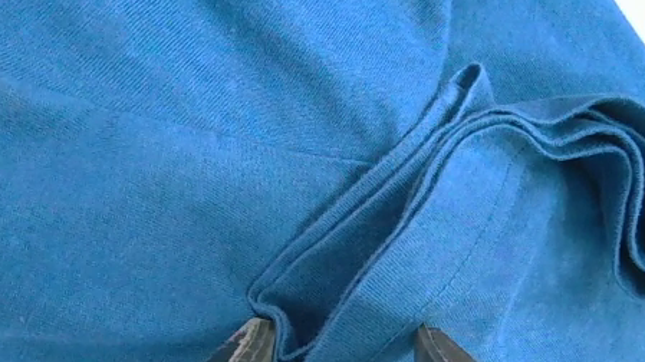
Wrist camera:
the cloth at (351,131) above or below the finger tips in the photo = above
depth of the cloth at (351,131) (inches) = 6
